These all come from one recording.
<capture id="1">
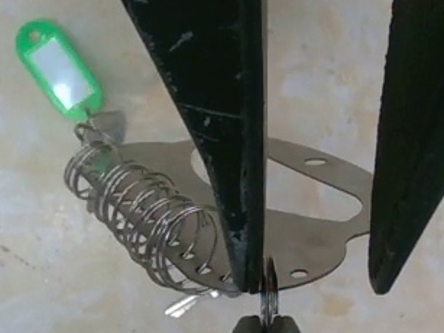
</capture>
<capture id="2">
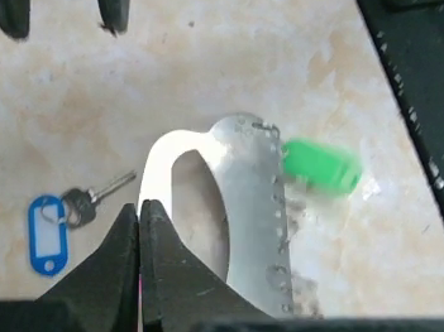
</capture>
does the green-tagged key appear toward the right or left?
right

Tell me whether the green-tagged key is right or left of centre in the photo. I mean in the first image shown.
left

